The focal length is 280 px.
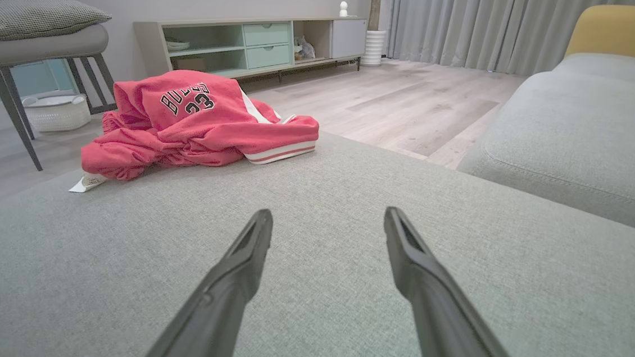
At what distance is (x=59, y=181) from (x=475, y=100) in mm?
2272

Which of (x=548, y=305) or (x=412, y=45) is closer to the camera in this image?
(x=548, y=305)

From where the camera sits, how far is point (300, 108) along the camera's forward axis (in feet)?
6.055

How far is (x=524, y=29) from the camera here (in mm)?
2741

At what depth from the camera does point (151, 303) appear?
0.618 ft

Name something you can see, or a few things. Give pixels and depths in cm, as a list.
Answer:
- garment [189,124]: 33.8 cm

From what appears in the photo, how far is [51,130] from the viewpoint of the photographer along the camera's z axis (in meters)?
1.503

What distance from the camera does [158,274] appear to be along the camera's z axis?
209 mm

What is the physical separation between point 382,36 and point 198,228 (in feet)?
10.972

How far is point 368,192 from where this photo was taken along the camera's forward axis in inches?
11.43

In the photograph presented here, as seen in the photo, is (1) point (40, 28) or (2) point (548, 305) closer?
(2) point (548, 305)

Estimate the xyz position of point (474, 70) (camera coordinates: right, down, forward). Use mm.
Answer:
(1747, -1204, 3080)

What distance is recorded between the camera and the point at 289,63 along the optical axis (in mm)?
2304

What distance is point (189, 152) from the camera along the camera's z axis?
34.2 cm

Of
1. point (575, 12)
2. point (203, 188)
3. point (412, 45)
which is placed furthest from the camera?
point (412, 45)

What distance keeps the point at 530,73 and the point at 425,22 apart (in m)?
1.314

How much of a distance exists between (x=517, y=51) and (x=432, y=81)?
1.128 metres

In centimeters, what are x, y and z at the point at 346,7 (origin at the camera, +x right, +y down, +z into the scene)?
(28.6, -169.3, 280.2)
